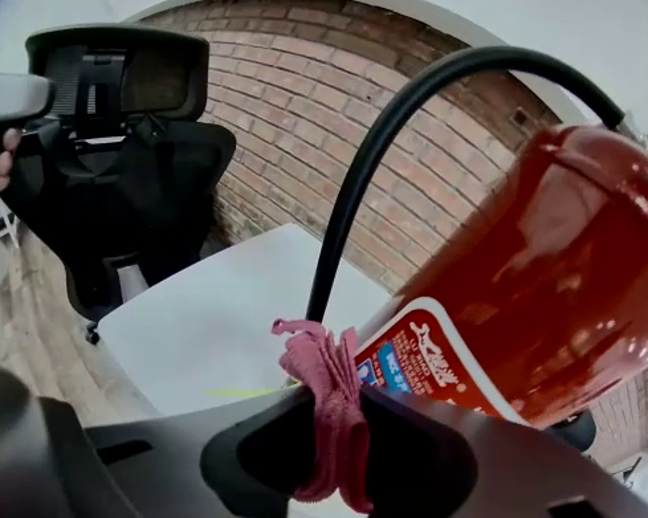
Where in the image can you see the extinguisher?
(559,270)

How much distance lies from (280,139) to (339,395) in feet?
2.37

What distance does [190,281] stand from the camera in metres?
0.36

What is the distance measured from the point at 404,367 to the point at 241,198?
2.762ft

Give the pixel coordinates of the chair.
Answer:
(121, 138)

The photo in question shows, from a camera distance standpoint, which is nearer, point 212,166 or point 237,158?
point 212,166

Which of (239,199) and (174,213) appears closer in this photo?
(174,213)

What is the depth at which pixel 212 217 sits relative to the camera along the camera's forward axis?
87.4 cm

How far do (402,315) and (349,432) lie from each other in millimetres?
67

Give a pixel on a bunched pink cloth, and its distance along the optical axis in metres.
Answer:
(329, 416), 0.083 metres

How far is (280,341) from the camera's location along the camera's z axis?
0.35m

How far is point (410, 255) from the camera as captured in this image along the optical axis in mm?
567

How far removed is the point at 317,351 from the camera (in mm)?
97

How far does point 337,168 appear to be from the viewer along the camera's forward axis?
57.7 centimetres

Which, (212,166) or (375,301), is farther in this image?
(375,301)

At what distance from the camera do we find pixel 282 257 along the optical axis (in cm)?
53.5

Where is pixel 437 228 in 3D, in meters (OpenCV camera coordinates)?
(0.313, -0.092, 0.504)

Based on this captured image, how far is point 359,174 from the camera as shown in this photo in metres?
0.10

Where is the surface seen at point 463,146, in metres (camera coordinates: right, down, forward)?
(0.336, -0.294, 0.407)

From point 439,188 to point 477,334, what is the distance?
523 millimetres
